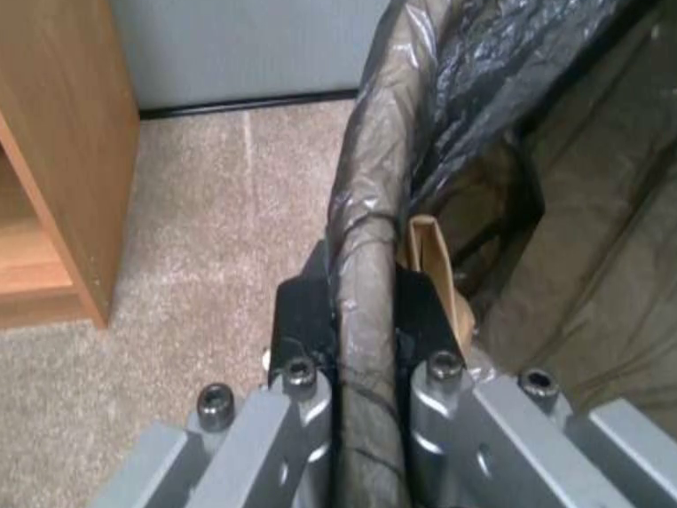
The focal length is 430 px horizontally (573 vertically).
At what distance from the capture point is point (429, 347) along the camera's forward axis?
109mm

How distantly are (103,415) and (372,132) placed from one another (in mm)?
504

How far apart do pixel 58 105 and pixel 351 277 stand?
18.50 inches

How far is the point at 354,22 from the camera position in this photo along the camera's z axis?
0.65 meters

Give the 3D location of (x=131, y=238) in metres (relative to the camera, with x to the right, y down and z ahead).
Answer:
(-0.303, -0.018, 0.625)

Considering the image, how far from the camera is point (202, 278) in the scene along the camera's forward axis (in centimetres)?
58.8

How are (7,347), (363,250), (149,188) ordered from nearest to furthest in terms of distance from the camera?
(363,250) < (7,347) < (149,188)

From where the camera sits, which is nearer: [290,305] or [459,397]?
[459,397]

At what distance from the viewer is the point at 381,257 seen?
4.50 inches

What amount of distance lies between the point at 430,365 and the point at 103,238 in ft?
1.85

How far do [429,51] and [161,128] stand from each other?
67.2 centimetres

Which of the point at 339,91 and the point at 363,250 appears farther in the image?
the point at 339,91

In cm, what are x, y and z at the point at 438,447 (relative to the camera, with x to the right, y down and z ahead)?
(2.2, 3.2, 9.9)

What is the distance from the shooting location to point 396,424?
101 mm

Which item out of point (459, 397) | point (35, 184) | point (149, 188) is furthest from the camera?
point (149, 188)

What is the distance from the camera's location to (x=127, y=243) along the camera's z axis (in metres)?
0.62

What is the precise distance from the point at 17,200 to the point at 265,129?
1.191 ft

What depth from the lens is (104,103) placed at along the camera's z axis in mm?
565

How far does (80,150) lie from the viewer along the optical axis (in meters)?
0.50

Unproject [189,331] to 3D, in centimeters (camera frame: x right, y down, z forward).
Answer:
(-19.2, 7.5, 55.5)

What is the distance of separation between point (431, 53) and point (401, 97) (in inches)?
0.61

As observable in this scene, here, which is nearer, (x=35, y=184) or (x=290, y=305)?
(x=290, y=305)

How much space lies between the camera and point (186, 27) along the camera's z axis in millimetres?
620
